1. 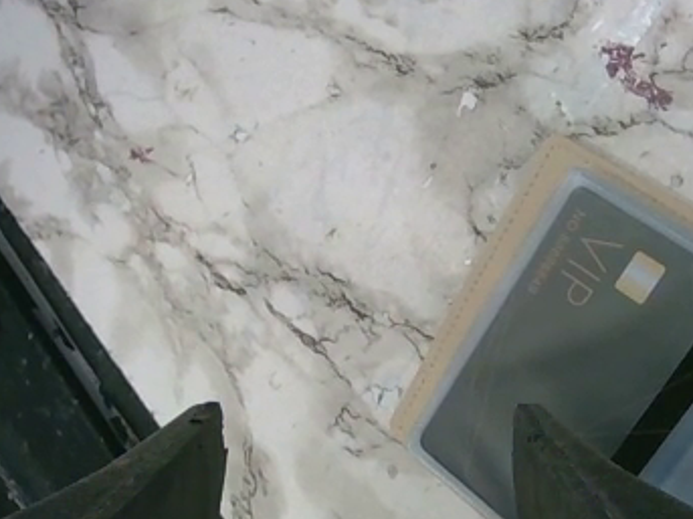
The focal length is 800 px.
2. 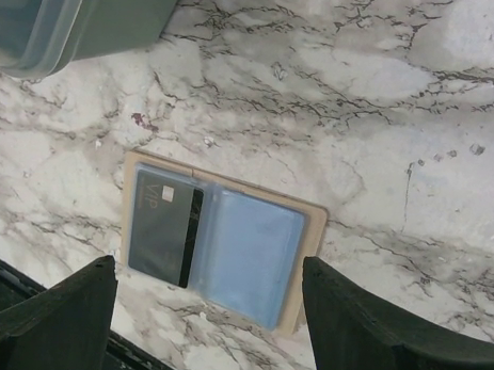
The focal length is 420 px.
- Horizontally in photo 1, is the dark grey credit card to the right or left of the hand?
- right
